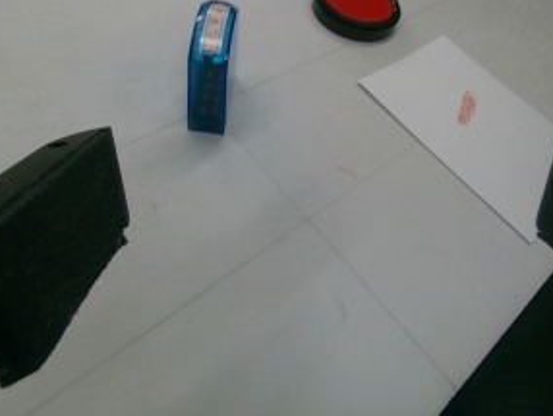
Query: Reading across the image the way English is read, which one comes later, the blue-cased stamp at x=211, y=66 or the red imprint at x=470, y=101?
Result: the red imprint
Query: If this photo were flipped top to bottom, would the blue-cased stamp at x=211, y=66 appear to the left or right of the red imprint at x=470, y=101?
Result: left
